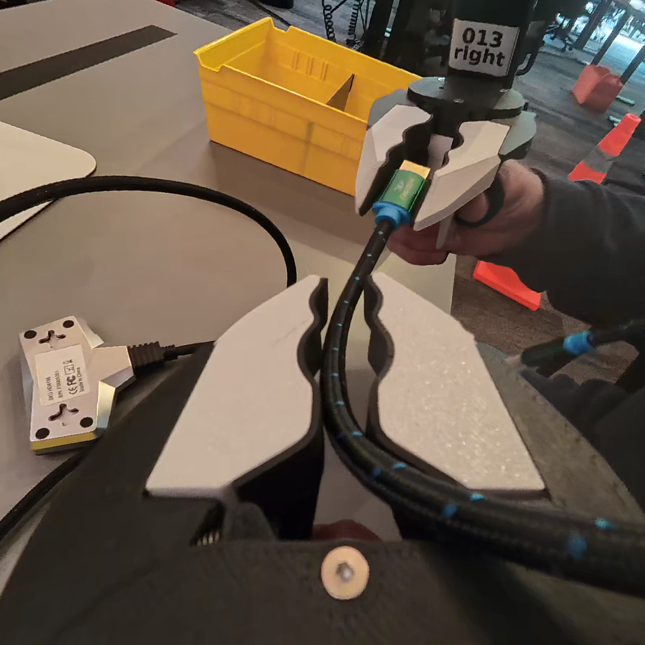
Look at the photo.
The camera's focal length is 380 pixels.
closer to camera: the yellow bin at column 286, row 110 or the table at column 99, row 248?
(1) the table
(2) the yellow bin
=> 1
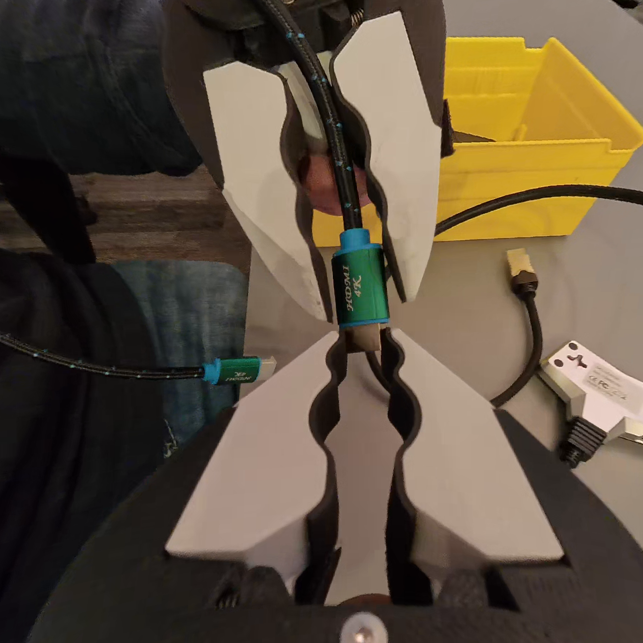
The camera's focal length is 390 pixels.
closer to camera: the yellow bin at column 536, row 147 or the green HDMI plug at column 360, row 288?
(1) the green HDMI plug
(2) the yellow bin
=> 1
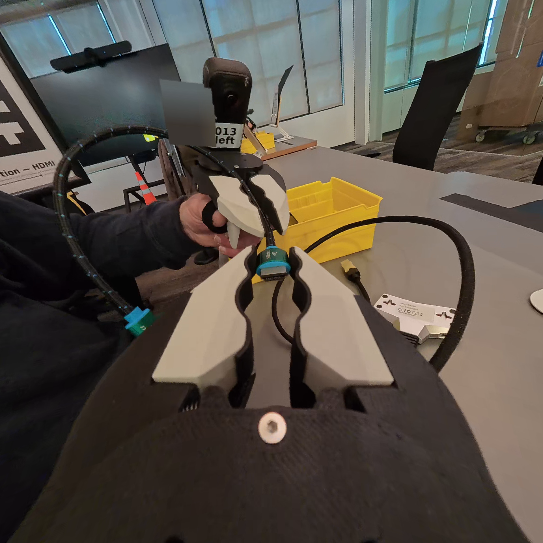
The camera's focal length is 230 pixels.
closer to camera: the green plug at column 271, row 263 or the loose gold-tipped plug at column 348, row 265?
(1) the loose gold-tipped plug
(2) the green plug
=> 2
